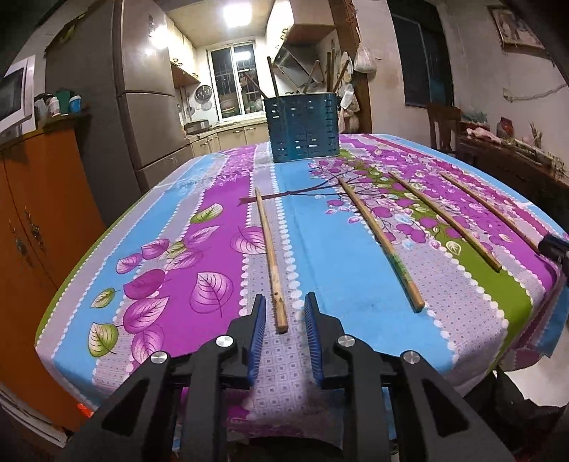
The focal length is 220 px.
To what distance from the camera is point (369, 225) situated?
0.20m

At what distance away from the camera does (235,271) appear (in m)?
0.17

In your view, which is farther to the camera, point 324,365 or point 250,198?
point 250,198

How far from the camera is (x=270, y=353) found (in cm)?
11.1

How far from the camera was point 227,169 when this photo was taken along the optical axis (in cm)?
47.5

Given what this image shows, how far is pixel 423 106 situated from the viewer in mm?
1378

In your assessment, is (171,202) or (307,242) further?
(171,202)

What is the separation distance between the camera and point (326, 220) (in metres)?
0.22

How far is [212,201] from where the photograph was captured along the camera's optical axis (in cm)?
31.2

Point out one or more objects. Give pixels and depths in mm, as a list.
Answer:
- floral cloth [320, 256]: 176 mm

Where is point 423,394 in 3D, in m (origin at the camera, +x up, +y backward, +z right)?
(-0.046, -0.043, 0.042)

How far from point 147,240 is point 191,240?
78 mm

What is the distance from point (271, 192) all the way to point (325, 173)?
0.344 feet

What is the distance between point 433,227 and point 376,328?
0.14 metres

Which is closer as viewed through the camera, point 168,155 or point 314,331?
point 314,331

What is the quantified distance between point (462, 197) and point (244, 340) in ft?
1.09

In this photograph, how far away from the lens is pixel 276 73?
272.1cm

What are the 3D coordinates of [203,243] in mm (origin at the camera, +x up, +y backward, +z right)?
(-2, -217, -83)
